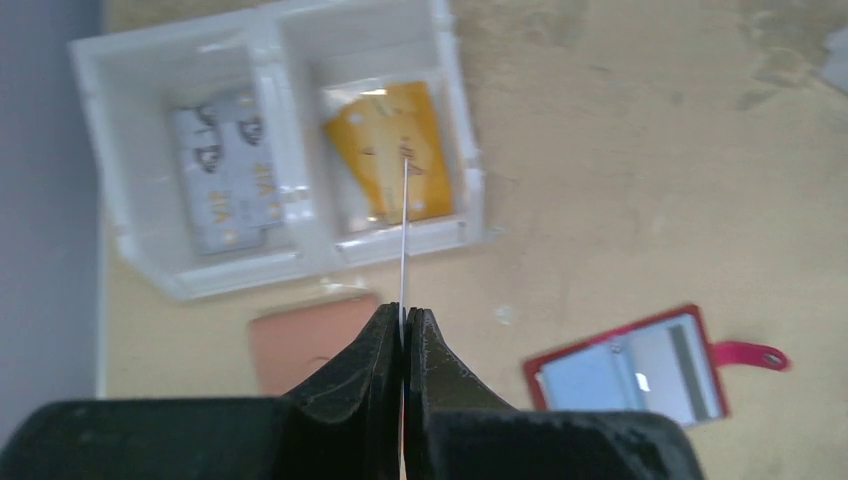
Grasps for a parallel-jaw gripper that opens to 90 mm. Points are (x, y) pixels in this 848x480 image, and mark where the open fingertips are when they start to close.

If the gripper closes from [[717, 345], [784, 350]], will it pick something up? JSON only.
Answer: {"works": true}

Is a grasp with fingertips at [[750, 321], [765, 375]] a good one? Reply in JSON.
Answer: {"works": true}

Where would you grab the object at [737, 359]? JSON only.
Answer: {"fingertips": [[737, 373], [758, 328]]}

